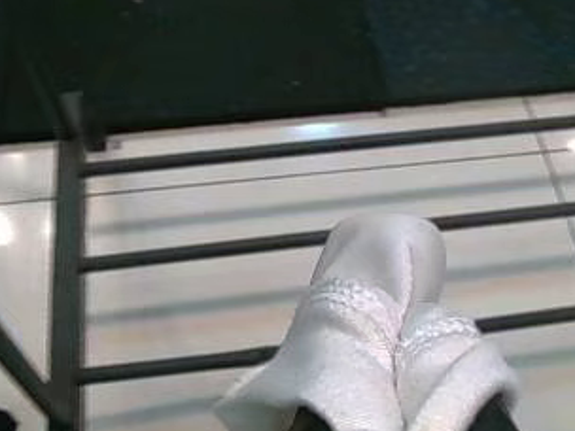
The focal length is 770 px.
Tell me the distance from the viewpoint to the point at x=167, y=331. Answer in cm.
79.2 cm.

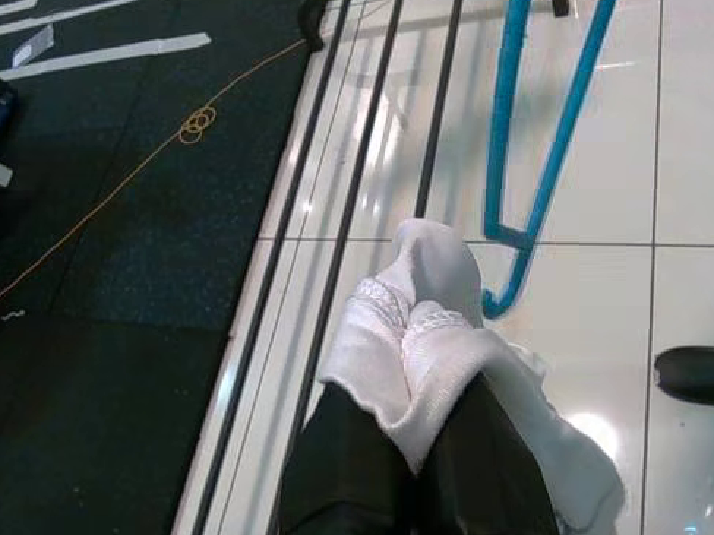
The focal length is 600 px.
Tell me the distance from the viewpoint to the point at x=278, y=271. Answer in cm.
100.6 cm.

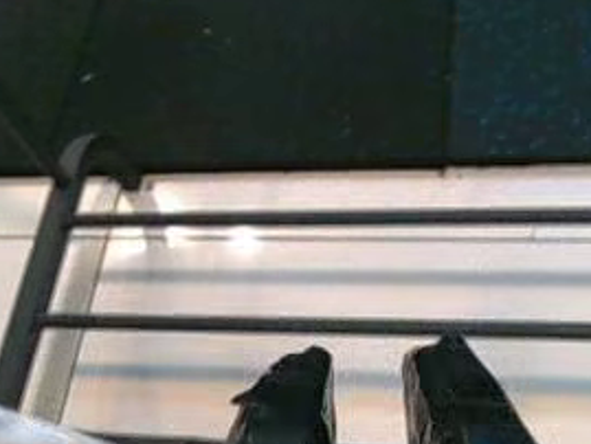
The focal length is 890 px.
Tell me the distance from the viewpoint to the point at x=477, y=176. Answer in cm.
89.6 cm.

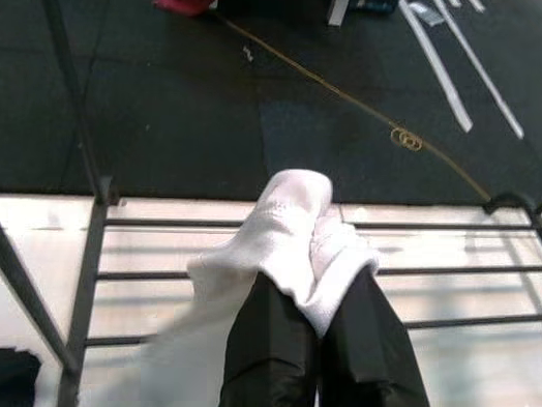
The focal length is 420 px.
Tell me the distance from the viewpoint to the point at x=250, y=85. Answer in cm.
118.2 cm.

